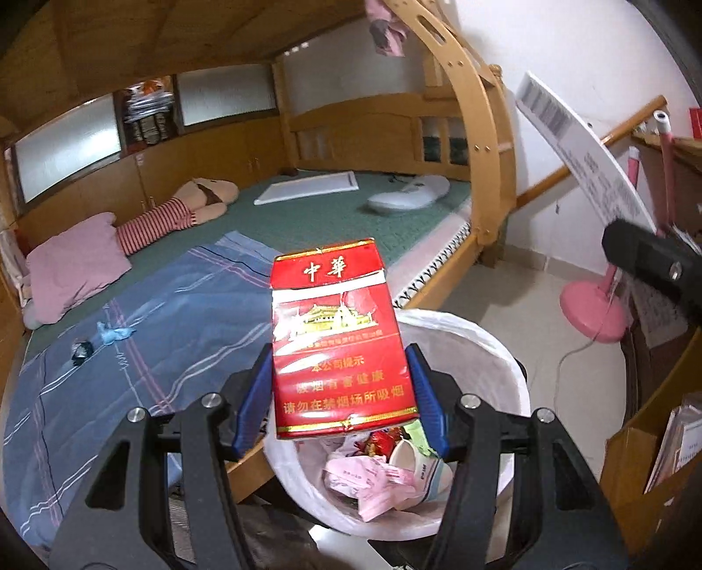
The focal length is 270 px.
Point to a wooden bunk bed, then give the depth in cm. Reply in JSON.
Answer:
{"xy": [483, 145], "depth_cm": 59.9}

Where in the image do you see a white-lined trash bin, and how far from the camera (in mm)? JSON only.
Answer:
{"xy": [505, 364], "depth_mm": 254}

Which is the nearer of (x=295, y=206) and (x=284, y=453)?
(x=284, y=453)

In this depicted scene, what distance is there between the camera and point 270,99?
161.4cm

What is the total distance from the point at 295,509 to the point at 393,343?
49.0cm

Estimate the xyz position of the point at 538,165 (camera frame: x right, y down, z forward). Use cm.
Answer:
(89.5, -52.7, 88.9)

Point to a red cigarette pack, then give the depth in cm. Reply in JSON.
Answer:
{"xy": [338, 338], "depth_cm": 11.1}

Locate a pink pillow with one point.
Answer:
(75, 263)

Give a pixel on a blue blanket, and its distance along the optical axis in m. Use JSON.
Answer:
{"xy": [145, 342], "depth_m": 0.455}

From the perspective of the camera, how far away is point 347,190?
1180mm

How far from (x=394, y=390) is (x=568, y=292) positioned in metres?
1.254

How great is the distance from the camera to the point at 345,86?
1.322 metres

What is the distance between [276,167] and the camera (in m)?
1.816

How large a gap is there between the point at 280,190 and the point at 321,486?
140.0 centimetres

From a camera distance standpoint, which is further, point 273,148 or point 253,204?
point 273,148

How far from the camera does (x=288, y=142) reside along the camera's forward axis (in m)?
1.785

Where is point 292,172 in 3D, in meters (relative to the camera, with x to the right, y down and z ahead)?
(-0.335, -0.763, 1.759)

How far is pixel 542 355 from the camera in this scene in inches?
27.70

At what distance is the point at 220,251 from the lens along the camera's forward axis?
779 millimetres

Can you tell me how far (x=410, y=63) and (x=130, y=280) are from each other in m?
1.584

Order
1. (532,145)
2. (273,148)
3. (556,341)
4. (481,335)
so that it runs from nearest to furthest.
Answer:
(481,335)
(556,341)
(532,145)
(273,148)

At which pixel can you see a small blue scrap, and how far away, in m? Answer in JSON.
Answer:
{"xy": [112, 333], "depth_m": 0.457}

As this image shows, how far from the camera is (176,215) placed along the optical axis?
1094 mm
